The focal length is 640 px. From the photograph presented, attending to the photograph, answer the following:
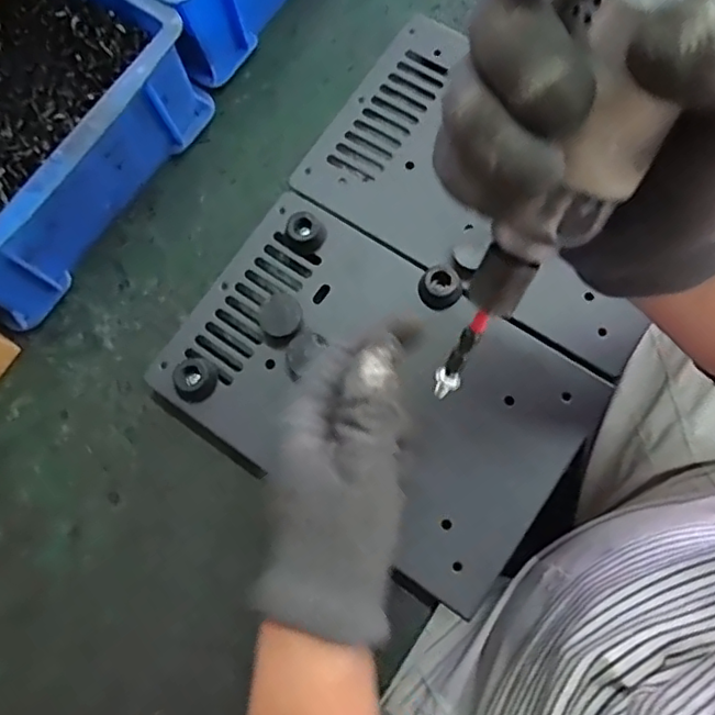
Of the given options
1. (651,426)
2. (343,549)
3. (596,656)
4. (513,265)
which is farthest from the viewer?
(651,426)

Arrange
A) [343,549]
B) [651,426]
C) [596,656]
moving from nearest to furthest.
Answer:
1. [343,549]
2. [596,656]
3. [651,426]

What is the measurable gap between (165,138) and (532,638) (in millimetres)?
399

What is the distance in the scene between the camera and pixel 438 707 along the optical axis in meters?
0.436

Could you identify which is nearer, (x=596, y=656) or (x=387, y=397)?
(x=387, y=397)

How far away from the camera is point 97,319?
407mm

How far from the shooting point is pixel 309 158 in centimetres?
40.9

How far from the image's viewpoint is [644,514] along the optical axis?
0.439 metres

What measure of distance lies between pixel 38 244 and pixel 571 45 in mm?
329

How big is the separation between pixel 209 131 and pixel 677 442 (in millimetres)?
422

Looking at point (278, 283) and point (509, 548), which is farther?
point (278, 283)

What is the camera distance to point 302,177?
1.325ft

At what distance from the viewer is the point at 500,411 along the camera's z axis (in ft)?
1.159

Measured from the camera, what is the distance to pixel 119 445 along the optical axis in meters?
0.383

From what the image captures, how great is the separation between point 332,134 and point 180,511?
9.98 inches

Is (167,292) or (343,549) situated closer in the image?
(343,549)

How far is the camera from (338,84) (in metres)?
0.431

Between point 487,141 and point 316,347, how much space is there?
0.210m

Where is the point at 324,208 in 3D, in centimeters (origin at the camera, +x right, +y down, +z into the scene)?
(-2.0, -9.2, 39.3)

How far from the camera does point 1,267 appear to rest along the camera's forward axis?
35.7 centimetres

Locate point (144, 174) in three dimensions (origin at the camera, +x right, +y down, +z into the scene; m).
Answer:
(-0.141, -0.121, 0.419)

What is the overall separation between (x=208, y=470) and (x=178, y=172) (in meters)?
0.202

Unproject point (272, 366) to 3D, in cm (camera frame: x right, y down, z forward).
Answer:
(-5.0, 0.5, 37.2)
